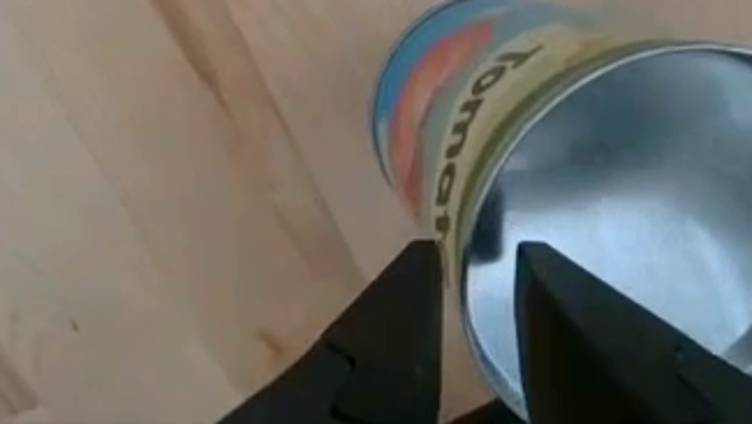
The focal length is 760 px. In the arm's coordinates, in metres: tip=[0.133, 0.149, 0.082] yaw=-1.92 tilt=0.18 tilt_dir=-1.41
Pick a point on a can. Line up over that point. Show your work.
Can: pixel (651, 151)
Where the gripper would land: (481, 265)
Gap right in the picture ~ 0.028 m
Gap up in the picture ~ 0.014 m
Picture right, in the arm's axes = (cos(yaw), sin(yaw)) = (cos(-1.92), sin(-1.92)) = (-0.342, -0.940)
Picture up, in the arm's axes = (-sin(yaw), cos(yaw)) = (0.940, -0.342)
Move = gap right * picture right + gap up * picture up = 0.028 * (-0.342, -0.940) + 0.014 * (0.940, -0.342) = (0.004, -0.031) m
New position = tip + move = (0.133, 0.149) + (0.004, -0.031) = (0.137, 0.118) m
Distance to move = sqrt(0.004**2 + (-0.031)**2) = 0.031 m
Already lined up (within 0.02 m)? 0.031 >= 0.02, so no
